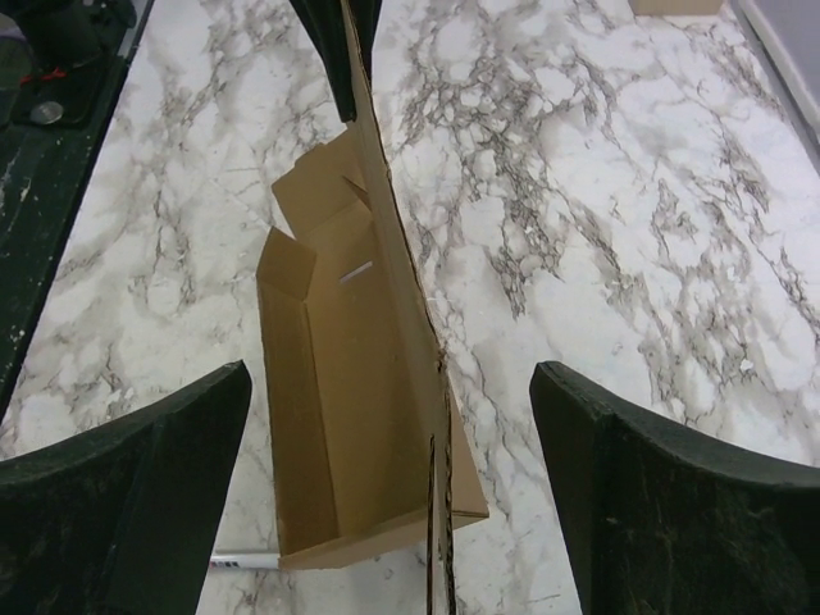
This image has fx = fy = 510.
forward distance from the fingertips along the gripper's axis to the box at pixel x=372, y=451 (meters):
0.04
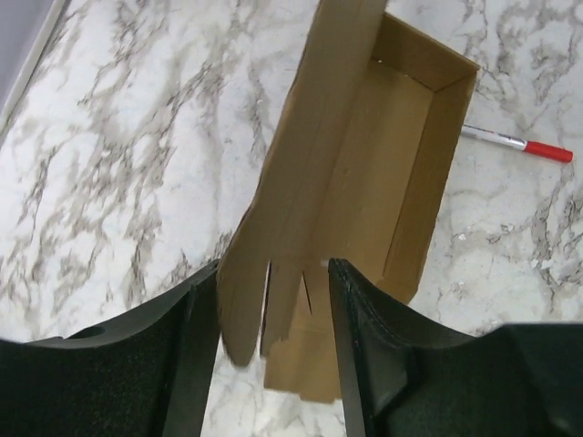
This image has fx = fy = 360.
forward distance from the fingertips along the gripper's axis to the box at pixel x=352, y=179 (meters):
0.14
